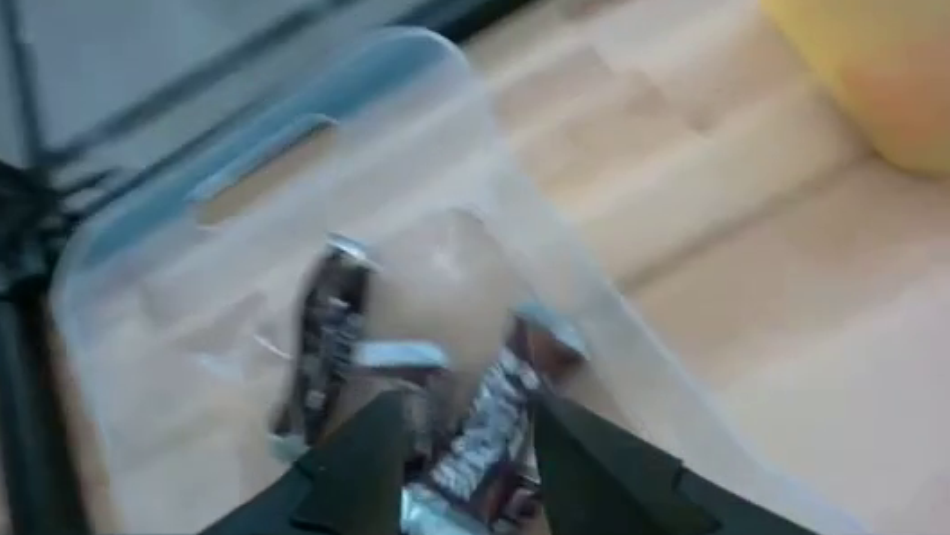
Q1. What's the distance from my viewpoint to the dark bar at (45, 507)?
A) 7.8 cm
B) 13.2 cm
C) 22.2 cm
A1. C

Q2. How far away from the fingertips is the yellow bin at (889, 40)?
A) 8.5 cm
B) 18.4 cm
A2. B

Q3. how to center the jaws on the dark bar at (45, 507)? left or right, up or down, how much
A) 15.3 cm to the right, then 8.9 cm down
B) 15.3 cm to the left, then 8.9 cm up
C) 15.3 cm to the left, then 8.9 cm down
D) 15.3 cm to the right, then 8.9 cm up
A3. C

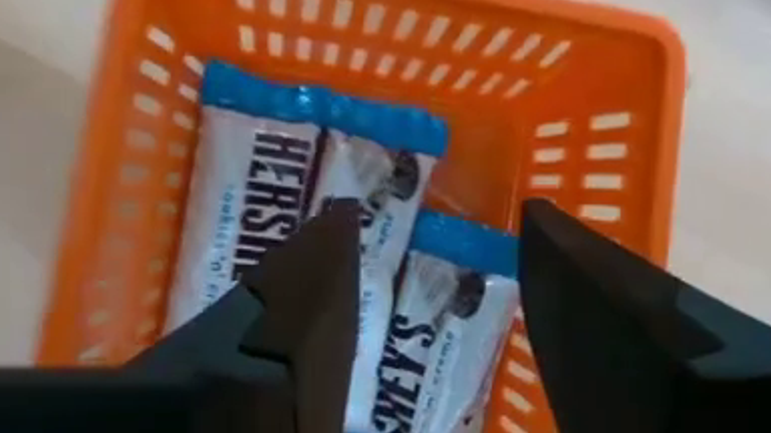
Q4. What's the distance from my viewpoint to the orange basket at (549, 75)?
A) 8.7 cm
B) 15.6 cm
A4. B

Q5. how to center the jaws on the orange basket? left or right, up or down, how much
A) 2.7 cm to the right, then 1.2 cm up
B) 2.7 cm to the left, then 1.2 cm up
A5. A

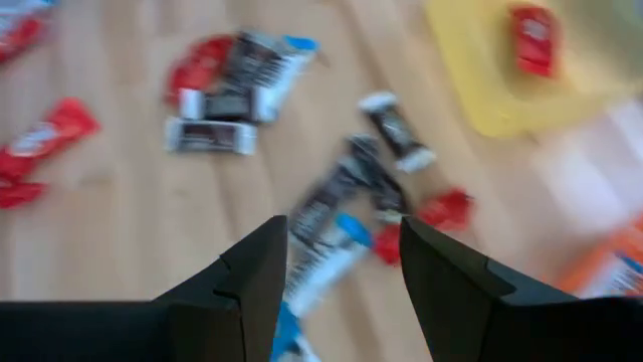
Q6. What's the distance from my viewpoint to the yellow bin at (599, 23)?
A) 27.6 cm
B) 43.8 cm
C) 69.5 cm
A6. A

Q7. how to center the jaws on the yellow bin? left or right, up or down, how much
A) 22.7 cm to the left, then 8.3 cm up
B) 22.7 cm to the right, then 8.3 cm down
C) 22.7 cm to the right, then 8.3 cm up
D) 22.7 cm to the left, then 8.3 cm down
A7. C

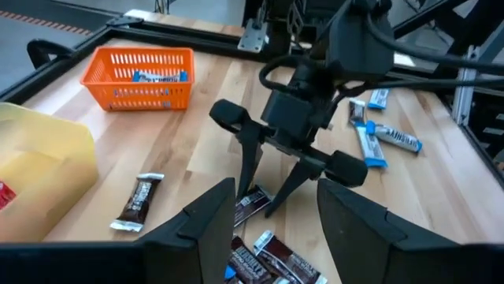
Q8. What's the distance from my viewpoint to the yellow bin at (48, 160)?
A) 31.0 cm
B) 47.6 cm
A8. A

